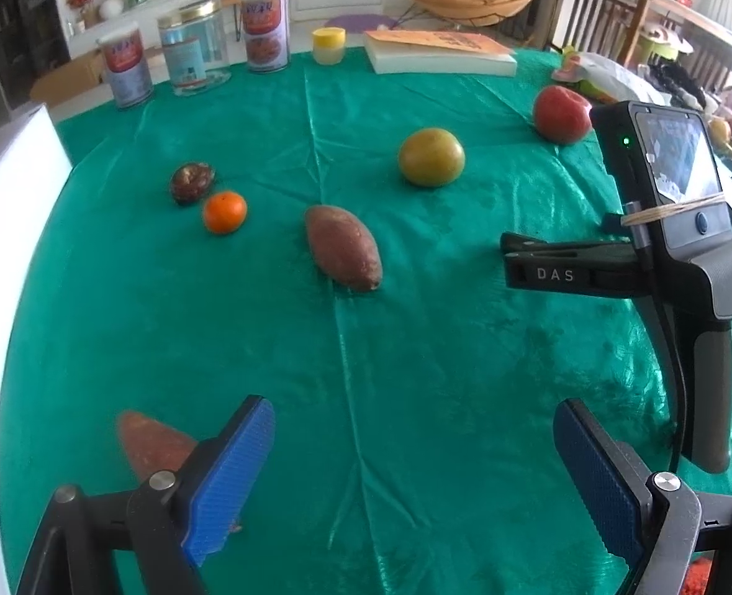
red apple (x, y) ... <562, 113>
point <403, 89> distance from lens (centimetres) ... 42.3
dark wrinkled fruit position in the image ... <192, 181>
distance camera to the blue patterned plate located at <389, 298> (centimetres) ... Not in frame
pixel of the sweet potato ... <344, 247>
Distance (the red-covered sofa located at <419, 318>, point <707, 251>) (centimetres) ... Can't see any red-covered sofa
